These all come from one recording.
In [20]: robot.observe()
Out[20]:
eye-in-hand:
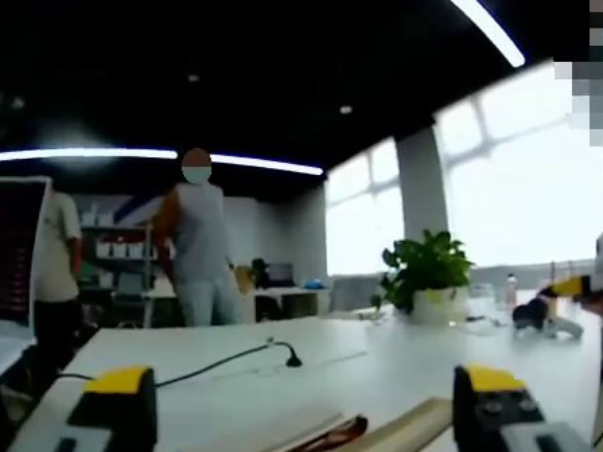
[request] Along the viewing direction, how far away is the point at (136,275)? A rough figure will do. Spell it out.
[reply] Four thousand one hundred sixty-one millimetres.
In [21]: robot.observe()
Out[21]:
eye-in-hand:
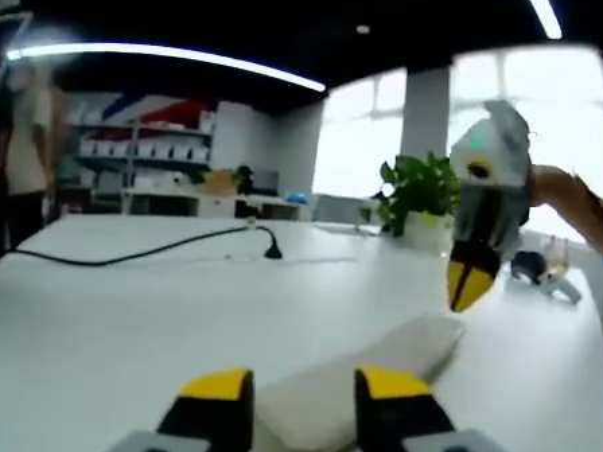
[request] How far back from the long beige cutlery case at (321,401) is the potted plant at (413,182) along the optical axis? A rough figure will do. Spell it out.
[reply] Eight hundred twenty-six millimetres.
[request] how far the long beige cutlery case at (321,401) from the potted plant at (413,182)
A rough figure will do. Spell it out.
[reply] Nine hundred fifty-four millimetres.
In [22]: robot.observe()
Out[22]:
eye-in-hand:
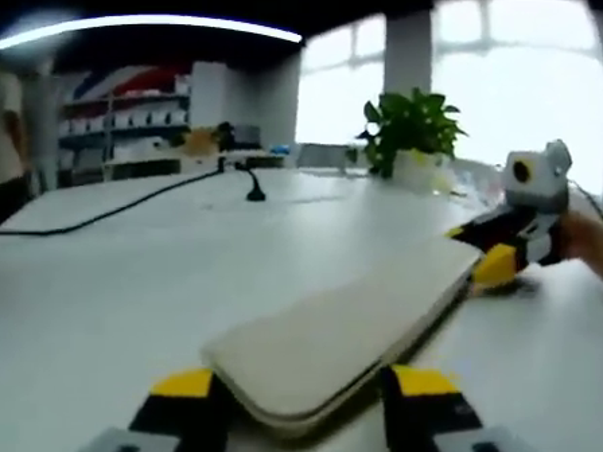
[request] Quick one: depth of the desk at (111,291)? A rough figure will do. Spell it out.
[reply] One hundred seventy-eight millimetres.
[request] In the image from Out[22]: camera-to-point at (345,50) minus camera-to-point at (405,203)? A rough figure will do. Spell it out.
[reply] Two thousand six hundred forty-nine millimetres.
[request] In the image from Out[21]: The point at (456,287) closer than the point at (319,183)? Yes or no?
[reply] Yes.
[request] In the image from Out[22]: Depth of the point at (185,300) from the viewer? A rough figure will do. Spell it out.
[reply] One hundred eighty-one millimetres.
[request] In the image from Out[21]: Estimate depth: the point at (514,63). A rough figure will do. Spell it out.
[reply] One thousand seven hundred eighty-seven millimetres.
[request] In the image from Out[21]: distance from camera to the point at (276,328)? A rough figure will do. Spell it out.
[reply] Two hundred sixty-eight millimetres.
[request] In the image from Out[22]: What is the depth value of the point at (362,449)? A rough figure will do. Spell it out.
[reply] Eighty-one millimetres.
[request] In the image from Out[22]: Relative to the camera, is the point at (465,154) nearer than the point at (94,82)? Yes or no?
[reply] Yes.
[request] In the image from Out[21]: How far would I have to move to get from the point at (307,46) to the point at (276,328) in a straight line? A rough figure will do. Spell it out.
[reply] Three thousand nine hundred fourteen millimetres.
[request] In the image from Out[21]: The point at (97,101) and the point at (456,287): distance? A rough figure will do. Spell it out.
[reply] Five thousand four hundred one millimetres.
